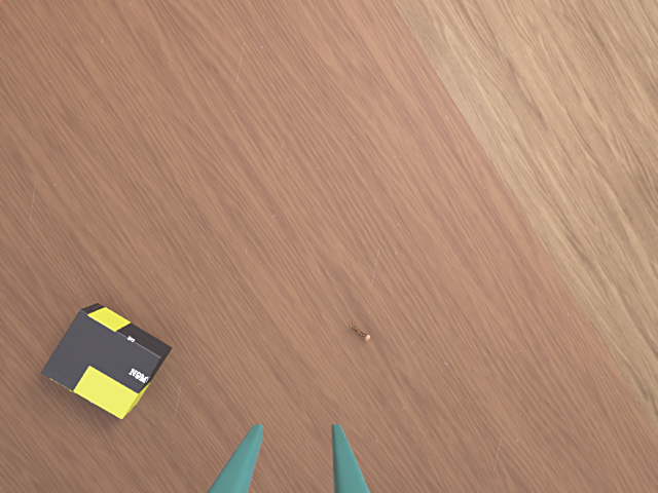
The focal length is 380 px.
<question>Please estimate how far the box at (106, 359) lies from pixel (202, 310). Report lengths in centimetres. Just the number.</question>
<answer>9.2</answer>
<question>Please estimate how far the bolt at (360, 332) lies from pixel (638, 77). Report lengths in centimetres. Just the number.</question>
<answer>131.8</answer>
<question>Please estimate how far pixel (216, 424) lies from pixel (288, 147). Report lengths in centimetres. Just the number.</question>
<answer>28.7</answer>
